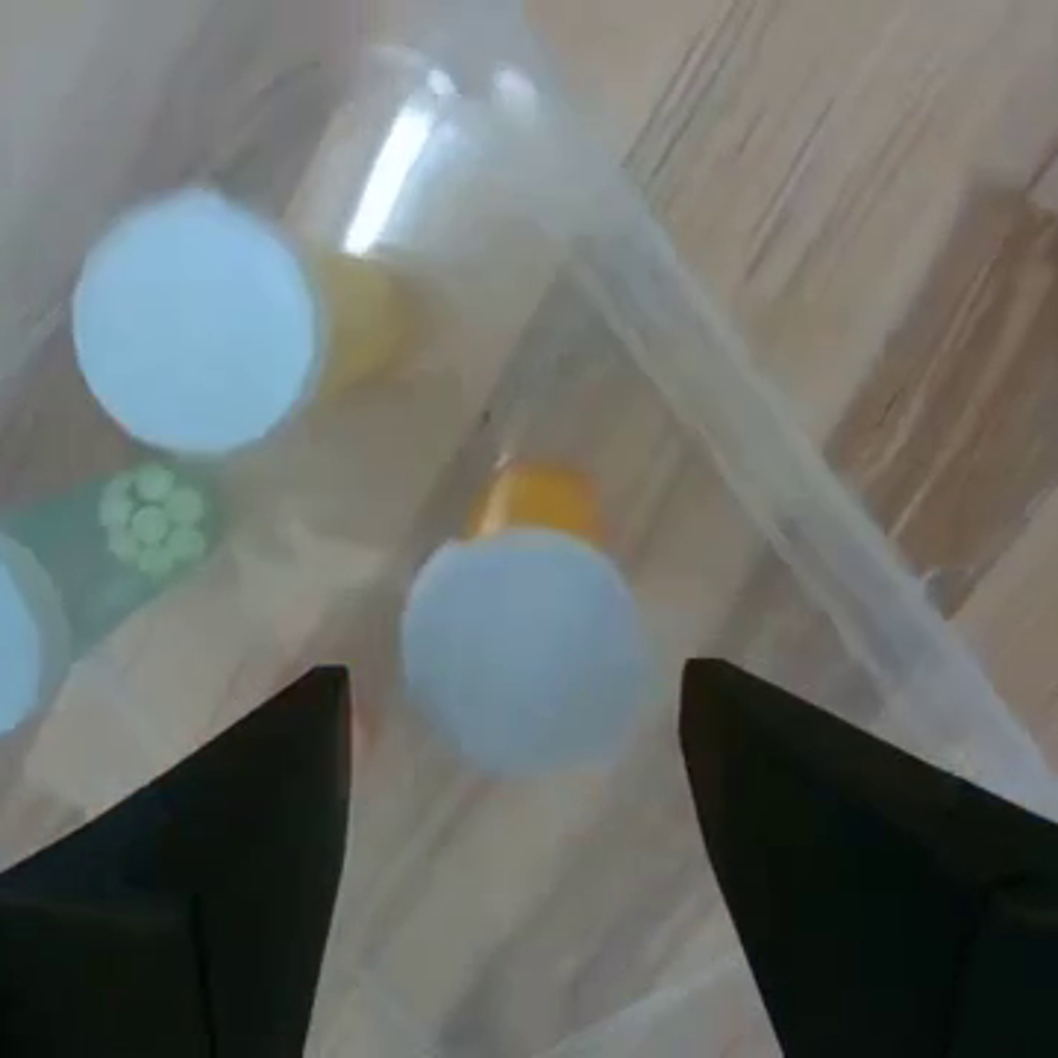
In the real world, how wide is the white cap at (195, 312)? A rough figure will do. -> 1 inch
